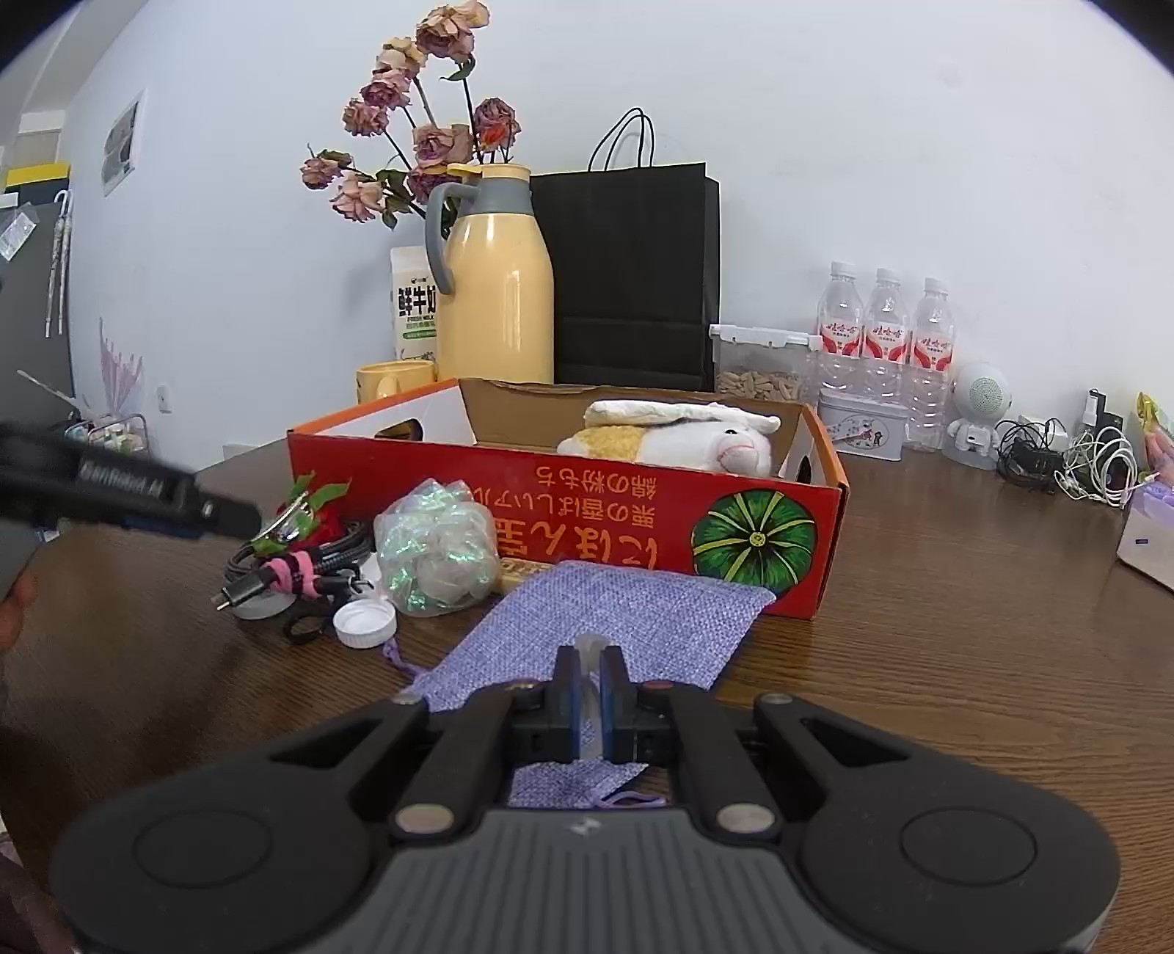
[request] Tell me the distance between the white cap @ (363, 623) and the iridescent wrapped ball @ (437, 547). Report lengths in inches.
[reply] Straight line: 2.0 inches.
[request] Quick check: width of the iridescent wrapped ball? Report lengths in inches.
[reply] Approximately 2.2 inches.
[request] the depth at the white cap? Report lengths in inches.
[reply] The camera is 9.3 inches from the white cap.
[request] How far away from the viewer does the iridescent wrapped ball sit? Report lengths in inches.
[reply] Maybe 9.4 inches.
